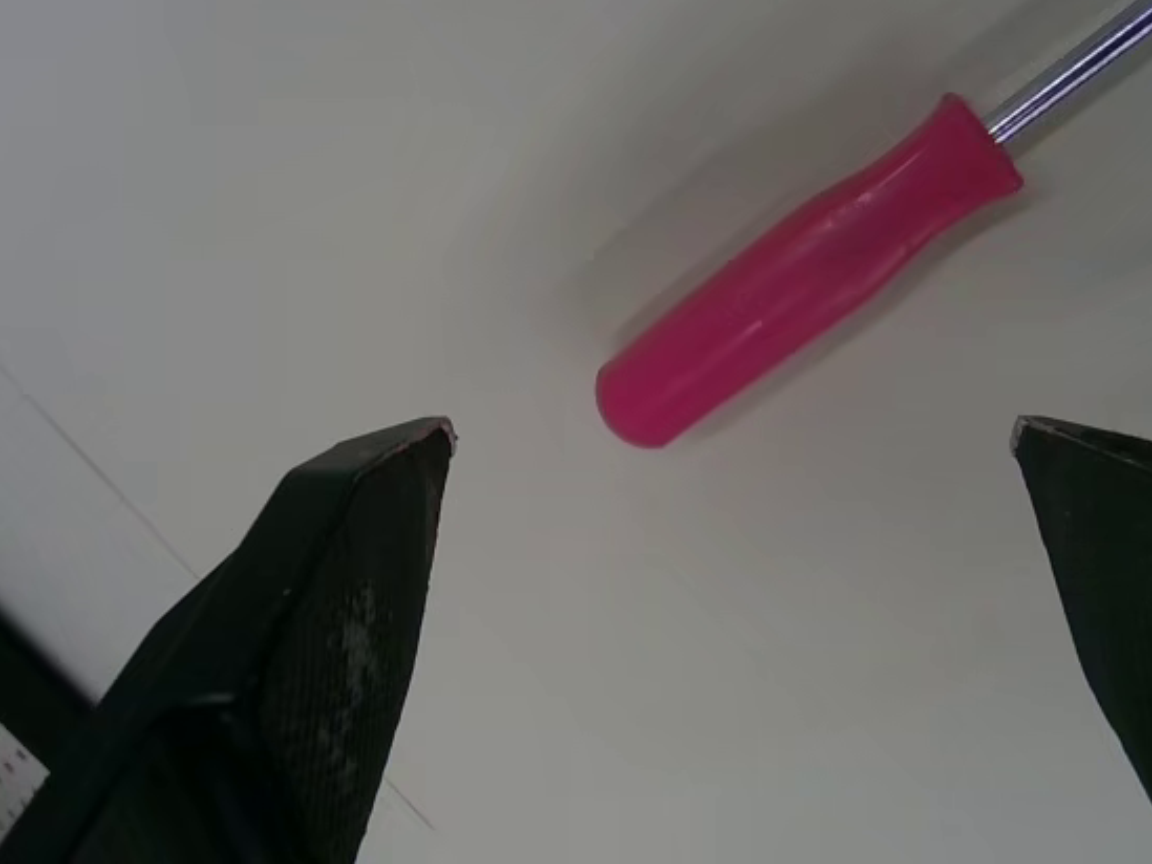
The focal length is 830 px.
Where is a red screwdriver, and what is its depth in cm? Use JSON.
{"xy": [836, 250], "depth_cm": 13.5}
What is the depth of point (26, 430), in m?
0.254
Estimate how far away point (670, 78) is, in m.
0.147
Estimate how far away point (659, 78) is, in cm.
14.8
